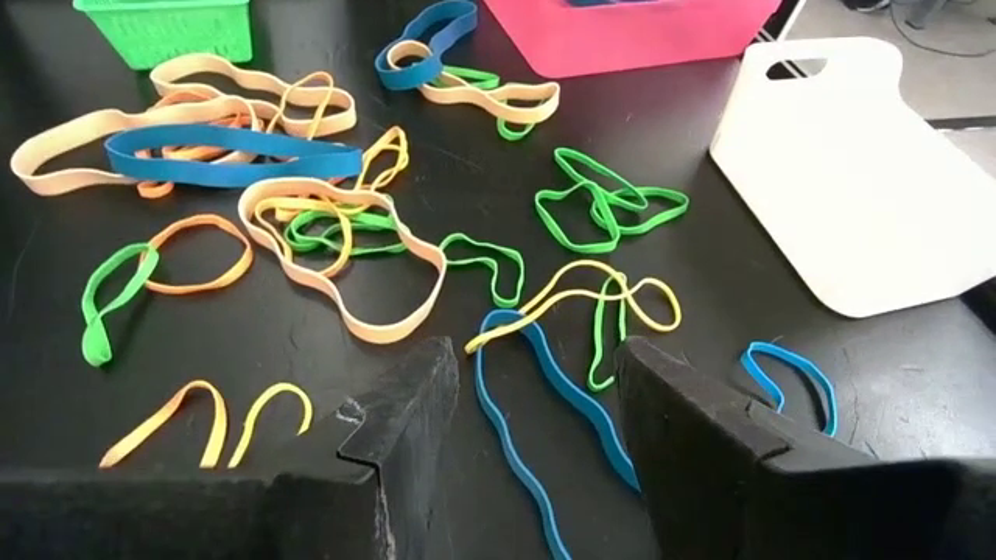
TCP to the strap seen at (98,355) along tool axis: 0.124 meters
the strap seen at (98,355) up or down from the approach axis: Down
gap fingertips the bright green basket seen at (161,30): 0.418 meters
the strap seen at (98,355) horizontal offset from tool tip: Left by 0.208 meters
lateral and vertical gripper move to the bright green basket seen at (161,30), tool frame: Left by 0.259 meters / up by 0.095 meters
